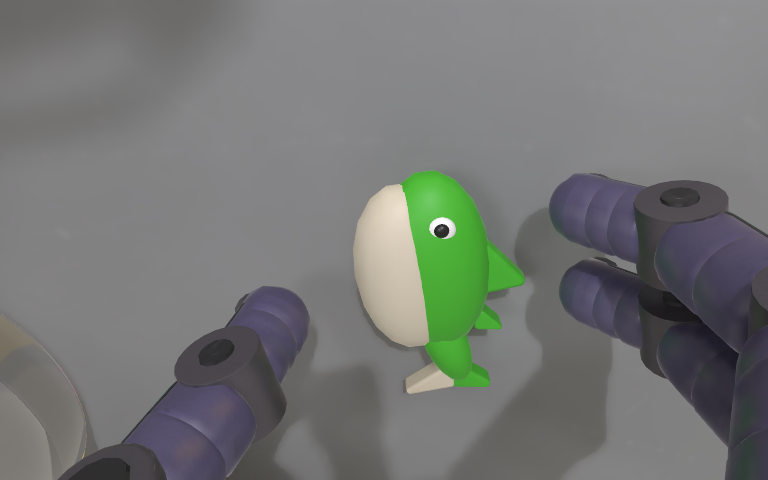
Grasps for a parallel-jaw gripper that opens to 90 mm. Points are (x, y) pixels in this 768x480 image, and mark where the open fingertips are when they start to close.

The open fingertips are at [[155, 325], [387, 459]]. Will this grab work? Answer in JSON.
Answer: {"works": false, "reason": "misses"}

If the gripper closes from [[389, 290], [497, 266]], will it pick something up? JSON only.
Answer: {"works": false, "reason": "too_narrow"}

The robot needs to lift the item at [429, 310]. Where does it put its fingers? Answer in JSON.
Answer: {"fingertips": [[314, 317], [580, 236]]}

